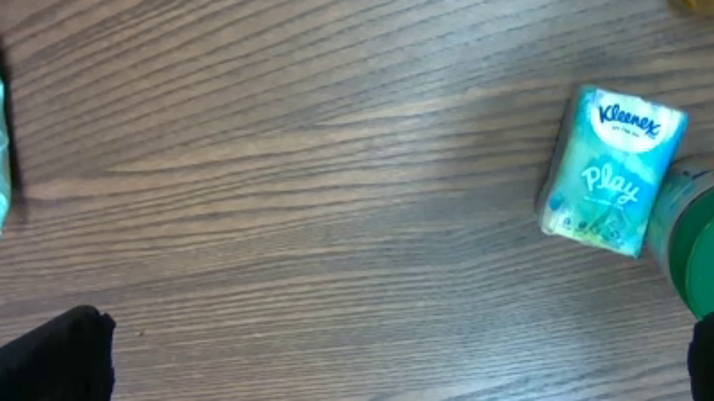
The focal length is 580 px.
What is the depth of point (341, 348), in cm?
33.7
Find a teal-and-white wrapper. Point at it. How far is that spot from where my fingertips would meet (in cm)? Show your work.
Where the fingertips would meet: at (413, 340), depth ≈ 9.5 cm
Teal-and-white wrapper: at (620, 138), depth ≈ 26.6 cm
Ahead = object depth - fingertip depth = 26.6 - 9.5 = 17.1 cm
Right of the fingertips ≈ 9.5 cm
Down from the fingertips ≈ -3.0 cm
Straight-line distance = √(ahead² + right² + down²) = √(17.1² + 9.5² + (-3.0)²) = 19.8 cm
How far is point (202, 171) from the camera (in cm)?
33.8
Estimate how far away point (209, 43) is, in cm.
32.7
